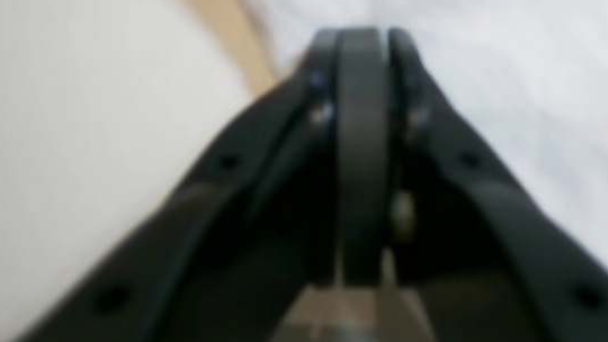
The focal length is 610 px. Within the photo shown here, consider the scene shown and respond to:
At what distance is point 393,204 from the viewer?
0.332 feet

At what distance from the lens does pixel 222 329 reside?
81mm

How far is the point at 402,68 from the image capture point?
4.11 inches

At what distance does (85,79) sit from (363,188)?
0.075m

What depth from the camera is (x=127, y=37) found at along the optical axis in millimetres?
136

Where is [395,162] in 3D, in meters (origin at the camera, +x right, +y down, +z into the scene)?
(0.015, -0.001, 0.100)

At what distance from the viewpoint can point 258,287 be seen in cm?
9.1

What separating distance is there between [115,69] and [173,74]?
14mm

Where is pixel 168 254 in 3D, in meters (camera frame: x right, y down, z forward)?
(-0.015, 0.009, 0.073)

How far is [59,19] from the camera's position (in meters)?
0.140

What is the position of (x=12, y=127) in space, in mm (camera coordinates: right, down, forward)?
(-67, -11, 148)

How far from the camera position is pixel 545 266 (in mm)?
67

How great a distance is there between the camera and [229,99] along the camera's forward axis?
130 millimetres

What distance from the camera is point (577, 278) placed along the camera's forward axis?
0.215 feet
